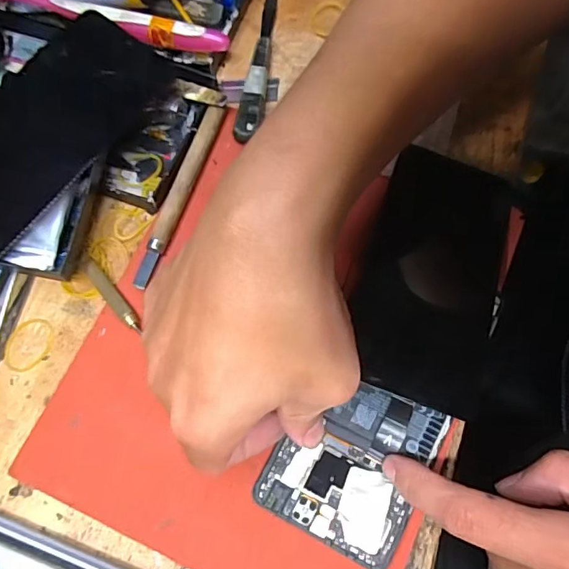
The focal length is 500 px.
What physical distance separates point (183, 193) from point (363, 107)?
0.512ft

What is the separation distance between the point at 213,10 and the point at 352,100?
230 millimetres

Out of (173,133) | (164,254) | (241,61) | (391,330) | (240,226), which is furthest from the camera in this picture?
(391,330)

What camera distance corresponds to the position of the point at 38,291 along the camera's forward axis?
0.29 metres

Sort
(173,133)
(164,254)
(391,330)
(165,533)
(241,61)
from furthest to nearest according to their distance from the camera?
1. (391,330)
2. (241,61)
3. (173,133)
4. (164,254)
5. (165,533)

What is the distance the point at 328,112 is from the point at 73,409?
0.20m

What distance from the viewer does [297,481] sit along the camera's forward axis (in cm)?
24.3

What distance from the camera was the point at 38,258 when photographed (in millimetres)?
267

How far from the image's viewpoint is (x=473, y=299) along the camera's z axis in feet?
1.51

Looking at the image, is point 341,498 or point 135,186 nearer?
point 341,498

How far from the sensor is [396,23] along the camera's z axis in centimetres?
18.2

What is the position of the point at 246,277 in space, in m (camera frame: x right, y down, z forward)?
(-0.013, -0.002, 0.169)

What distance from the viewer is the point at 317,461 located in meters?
0.25

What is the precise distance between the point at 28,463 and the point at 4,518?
2.8 centimetres

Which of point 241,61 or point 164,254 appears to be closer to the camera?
point 164,254

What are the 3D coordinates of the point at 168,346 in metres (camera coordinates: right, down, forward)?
(-0.047, 0.025, 0.198)

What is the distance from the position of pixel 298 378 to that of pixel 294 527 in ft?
0.32

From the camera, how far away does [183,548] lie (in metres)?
0.24

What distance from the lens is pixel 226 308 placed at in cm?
17.4

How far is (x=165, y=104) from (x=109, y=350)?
0.16m

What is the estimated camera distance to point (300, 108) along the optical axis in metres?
0.18

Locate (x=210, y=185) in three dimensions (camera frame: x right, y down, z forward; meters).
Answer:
(-0.046, -0.061, 0.314)
